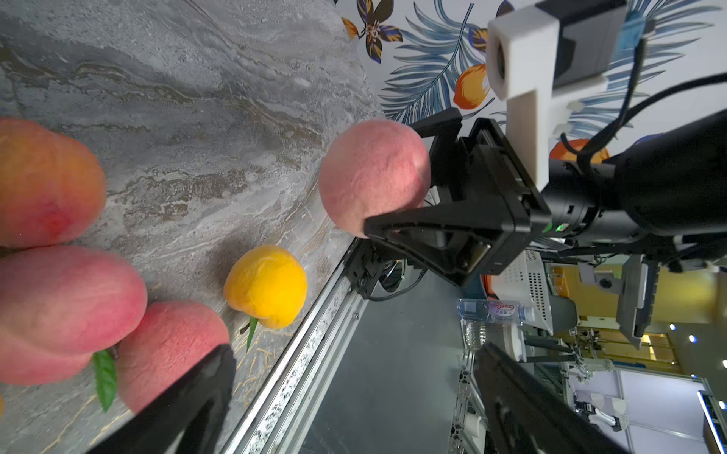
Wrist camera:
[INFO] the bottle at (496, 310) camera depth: 71.2 cm.
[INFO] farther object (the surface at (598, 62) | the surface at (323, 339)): The surface at (323, 339).
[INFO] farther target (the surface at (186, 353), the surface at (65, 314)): The surface at (186, 353).
